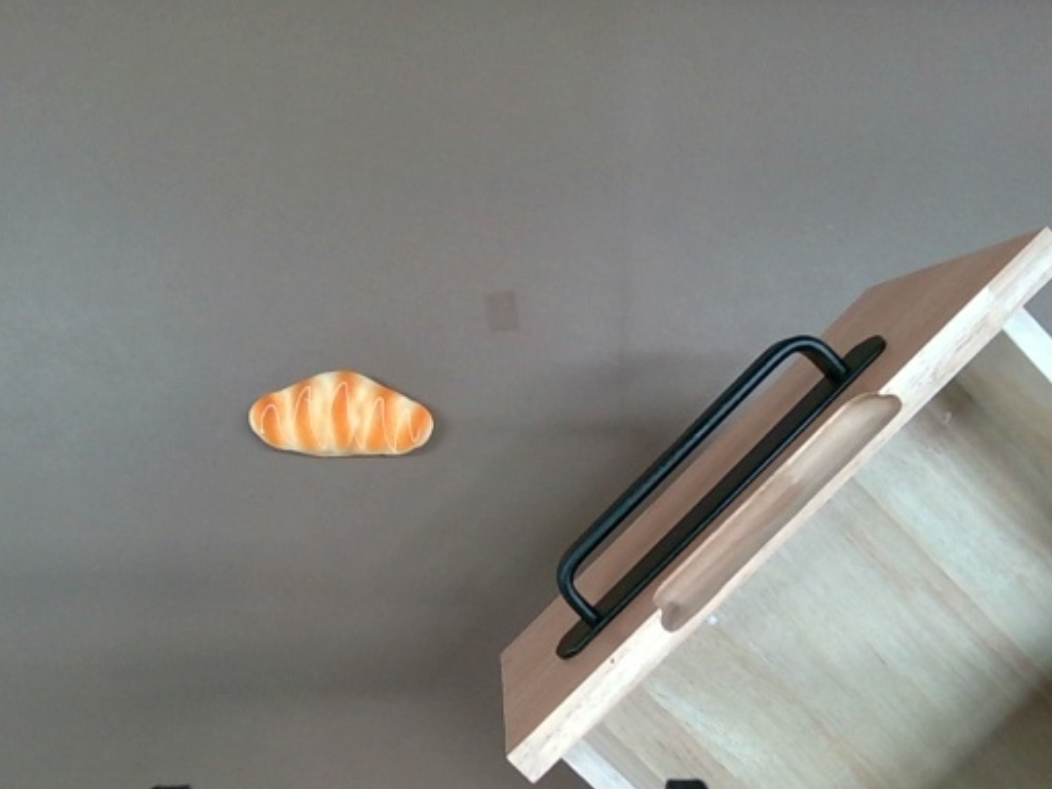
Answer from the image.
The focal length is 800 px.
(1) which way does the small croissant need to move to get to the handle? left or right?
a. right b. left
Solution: a
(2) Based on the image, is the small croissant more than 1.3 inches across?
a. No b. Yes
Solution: b
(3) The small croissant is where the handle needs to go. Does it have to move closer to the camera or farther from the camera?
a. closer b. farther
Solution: b
